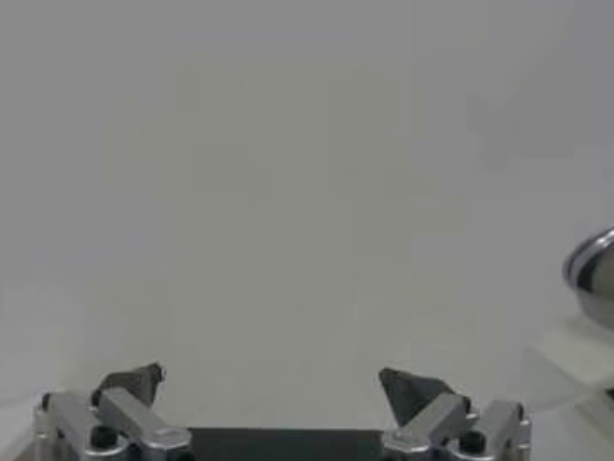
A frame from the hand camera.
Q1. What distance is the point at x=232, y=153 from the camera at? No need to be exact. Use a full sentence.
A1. Along the camera's viewing axis, the point at x=232, y=153 is 667mm out.

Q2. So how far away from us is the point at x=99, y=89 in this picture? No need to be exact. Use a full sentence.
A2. In this image, the depth of the point at x=99, y=89 is roughly 664mm.

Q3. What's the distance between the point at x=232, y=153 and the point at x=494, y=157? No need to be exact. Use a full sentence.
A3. The straight-line distance between the point at x=232, y=153 and the point at x=494, y=157 is 300mm.

